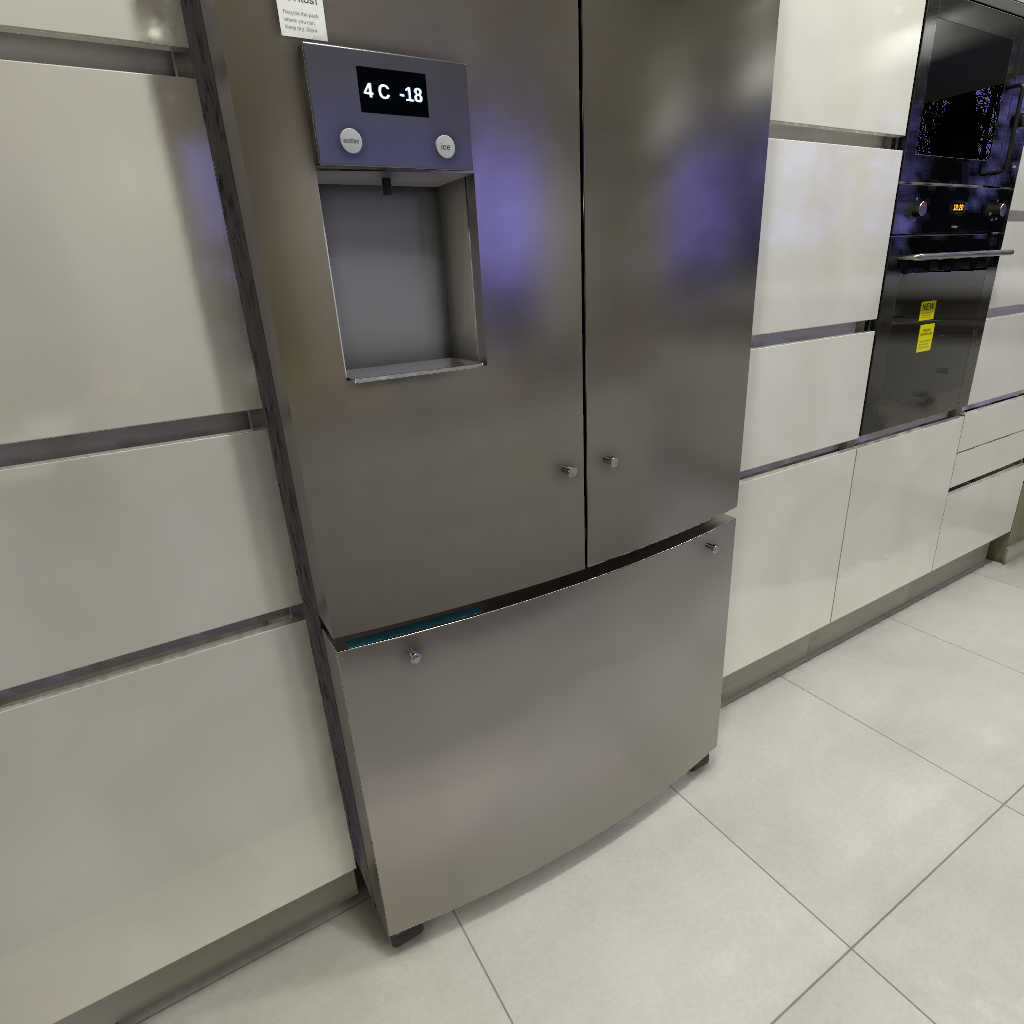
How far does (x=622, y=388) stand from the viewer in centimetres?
100.1

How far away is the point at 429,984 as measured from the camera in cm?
111.3

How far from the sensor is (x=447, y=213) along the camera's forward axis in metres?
0.86

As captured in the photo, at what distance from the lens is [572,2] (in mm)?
776

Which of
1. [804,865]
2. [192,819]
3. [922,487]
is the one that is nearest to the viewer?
[192,819]

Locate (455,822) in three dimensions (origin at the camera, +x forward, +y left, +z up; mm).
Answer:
(1109, 105, -575)

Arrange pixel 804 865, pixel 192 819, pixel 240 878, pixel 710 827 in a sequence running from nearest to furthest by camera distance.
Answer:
pixel 192 819, pixel 240 878, pixel 804 865, pixel 710 827

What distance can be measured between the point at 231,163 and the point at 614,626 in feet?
3.11

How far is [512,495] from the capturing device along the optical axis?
95.1cm

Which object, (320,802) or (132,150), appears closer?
(132,150)

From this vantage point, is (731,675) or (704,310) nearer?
(704,310)

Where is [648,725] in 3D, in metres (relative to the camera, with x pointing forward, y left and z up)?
(1.311, -0.299, -0.468)

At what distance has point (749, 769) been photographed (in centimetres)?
155.1

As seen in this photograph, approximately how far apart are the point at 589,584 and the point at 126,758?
30.85 inches

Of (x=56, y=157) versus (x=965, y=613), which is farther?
(x=965, y=613)

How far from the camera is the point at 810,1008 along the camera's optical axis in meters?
1.04

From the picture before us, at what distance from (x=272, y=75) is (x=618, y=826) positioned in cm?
152.5

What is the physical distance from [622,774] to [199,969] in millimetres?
903

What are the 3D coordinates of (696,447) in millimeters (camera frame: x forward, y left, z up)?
(1155, -356, 124)

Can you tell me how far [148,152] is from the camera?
71.8 centimetres

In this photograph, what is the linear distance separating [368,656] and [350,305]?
1.721 feet

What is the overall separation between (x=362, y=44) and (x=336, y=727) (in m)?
1.03

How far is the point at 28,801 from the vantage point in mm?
850
